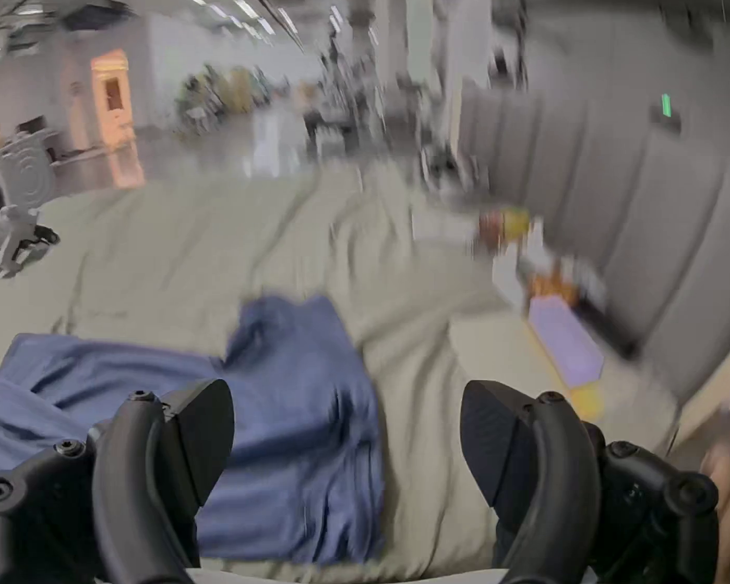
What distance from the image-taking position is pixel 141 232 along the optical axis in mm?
615

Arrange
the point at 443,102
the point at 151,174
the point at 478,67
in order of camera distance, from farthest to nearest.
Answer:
the point at 443,102 > the point at 151,174 > the point at 478,67

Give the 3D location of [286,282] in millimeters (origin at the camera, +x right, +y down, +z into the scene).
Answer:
(-140, -16, 517)

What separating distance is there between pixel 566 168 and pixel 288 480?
30.01 inches

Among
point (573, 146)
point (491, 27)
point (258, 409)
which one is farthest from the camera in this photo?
point (491, 27)

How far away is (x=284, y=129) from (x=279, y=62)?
2.440 m

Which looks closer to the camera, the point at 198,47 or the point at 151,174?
the point at 151,174

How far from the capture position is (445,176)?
0.898 m

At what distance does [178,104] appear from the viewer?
4.952 m

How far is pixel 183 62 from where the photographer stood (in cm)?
448.7

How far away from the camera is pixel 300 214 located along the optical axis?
728 millimetres

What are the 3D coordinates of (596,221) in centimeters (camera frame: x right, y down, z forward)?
(48.6, -13.1, 48.9)

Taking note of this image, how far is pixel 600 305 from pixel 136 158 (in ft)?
17.761

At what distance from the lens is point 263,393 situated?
0.341m

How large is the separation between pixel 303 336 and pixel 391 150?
3.701 m

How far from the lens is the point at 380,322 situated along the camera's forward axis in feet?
1.504

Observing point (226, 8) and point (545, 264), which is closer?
point (545, 264)

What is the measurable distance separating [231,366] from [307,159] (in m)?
3.206

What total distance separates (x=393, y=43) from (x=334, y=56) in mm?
2129

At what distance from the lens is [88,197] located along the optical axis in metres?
0.815

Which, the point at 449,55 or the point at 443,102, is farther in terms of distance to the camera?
the point at 443,102

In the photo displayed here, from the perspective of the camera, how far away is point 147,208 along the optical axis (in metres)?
0.730

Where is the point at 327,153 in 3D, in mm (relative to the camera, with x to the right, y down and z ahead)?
(-441, -1663, 3286)
